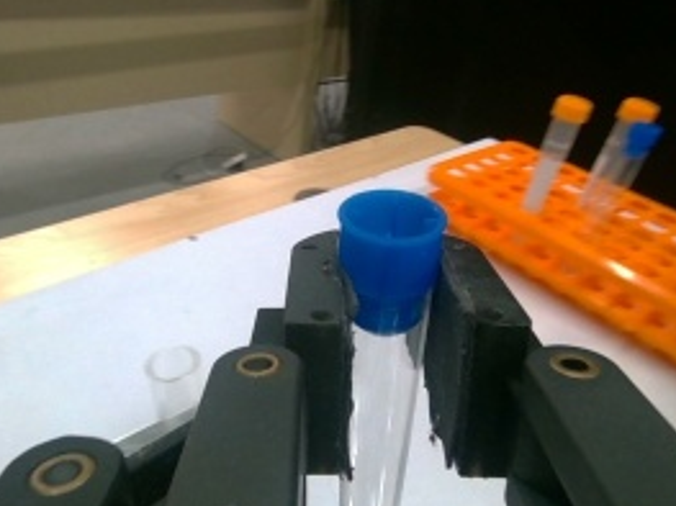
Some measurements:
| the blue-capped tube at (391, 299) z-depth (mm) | 95 |
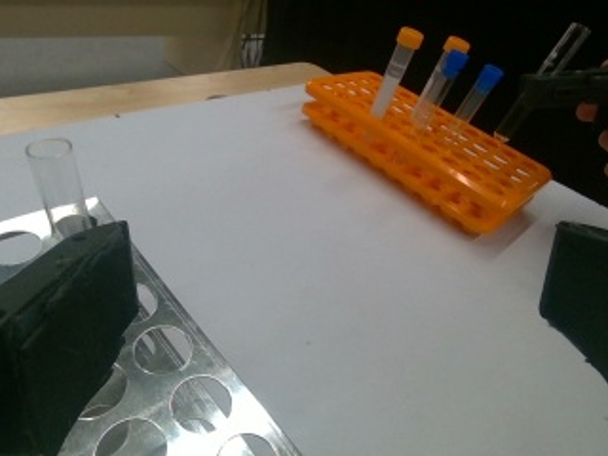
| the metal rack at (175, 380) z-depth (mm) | 131 |
